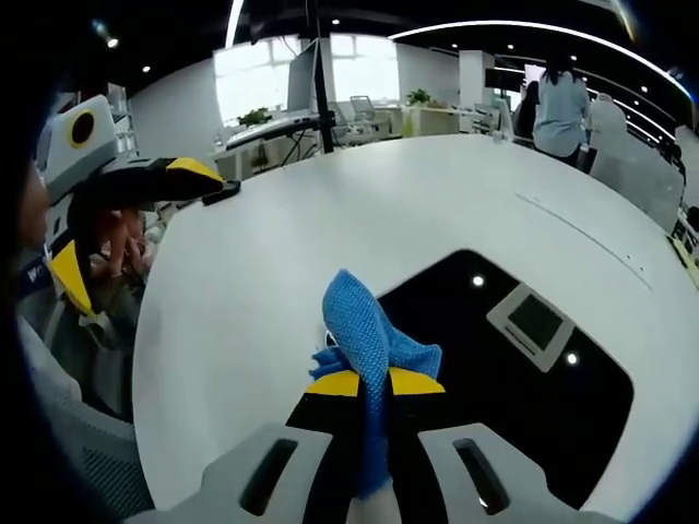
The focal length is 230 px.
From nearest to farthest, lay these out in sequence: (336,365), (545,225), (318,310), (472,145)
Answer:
(336,365), (318,310), (545,225), (472,145)

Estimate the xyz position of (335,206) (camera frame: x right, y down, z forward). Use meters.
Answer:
(-0.037, -0.082, 0.307)

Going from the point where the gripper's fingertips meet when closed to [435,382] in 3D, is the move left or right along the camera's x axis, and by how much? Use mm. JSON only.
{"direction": "right", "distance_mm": 19}

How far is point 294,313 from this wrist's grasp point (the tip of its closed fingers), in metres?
0.08

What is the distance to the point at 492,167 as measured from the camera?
1.386 ft

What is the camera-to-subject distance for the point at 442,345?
5.42 inches

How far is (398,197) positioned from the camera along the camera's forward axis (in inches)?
12.38

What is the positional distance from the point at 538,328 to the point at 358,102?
4.24m

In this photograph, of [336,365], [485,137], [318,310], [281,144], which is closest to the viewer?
[336,365]

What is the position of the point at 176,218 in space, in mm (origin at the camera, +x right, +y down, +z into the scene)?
(-423, -109, 388)

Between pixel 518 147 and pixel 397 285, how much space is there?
869 millimetres

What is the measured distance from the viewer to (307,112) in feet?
1.76

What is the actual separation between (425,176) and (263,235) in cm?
28.6

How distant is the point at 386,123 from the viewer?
12.085ft

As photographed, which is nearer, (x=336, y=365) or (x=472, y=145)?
(x=336, y=365)

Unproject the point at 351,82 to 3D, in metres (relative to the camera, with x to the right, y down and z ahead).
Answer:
(-0.240, -3.753, 3.578)

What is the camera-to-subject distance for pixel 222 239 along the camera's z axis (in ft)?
0.92

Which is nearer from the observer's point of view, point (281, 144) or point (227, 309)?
point (227, 309)

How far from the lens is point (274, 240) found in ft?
0.85

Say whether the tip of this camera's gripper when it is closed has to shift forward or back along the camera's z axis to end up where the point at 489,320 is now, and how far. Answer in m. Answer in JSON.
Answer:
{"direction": "forward", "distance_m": 0.019}

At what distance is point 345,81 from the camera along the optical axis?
3523mm

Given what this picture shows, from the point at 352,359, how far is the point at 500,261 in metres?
0.18

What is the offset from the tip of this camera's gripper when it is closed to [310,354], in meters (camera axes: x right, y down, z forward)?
(-0.047, 0.005, 0.020)

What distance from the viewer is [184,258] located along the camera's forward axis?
0.848ft

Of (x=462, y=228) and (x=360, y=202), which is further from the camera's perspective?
(x=360, y=202)

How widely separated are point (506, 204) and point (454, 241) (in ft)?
0.48

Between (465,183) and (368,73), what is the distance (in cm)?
508.5
